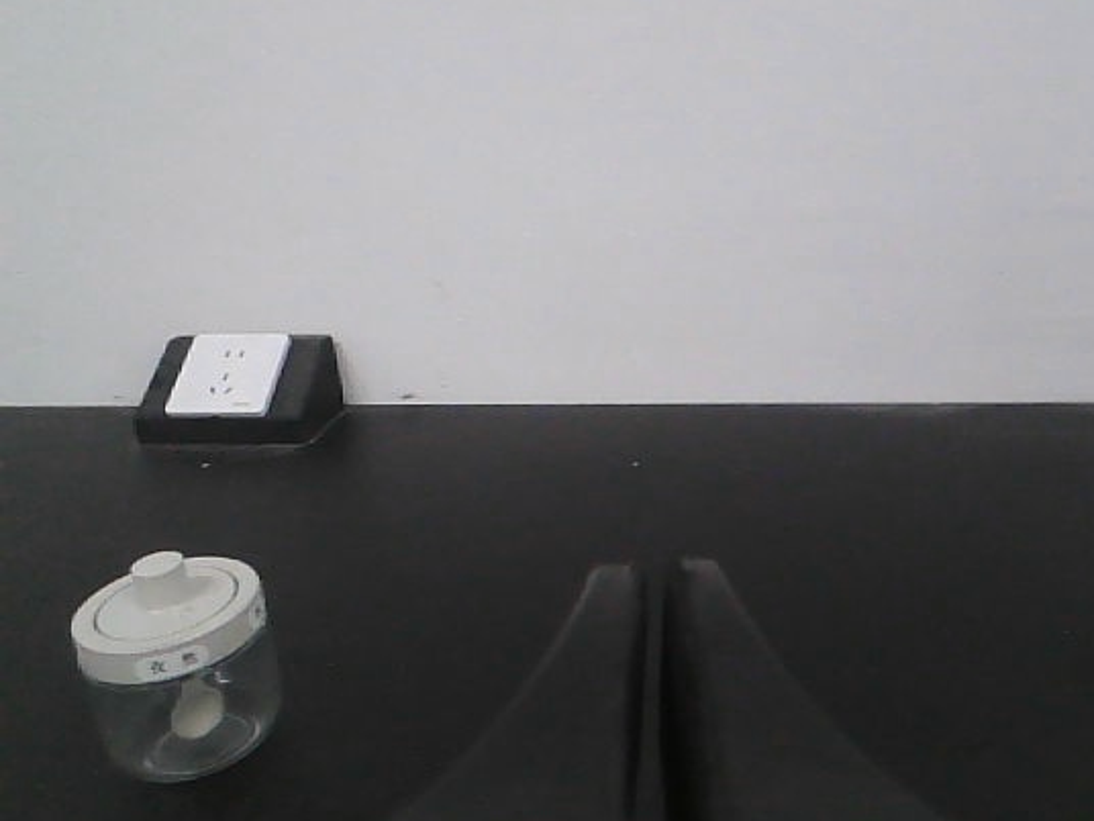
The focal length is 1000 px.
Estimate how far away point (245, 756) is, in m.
0.486
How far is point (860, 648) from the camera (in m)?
0.550
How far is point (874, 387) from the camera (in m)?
0.886
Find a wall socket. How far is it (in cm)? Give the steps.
Position in the image: (229, 372)
Endpoints: (178, 374), (280, 374)
Span in pixels = 280 - 178 = 102 px
True span: about 8.9 cm
Depth = focal length * true span / span in pixels = 1000 * 8.9 / 102 = 87.3 cm
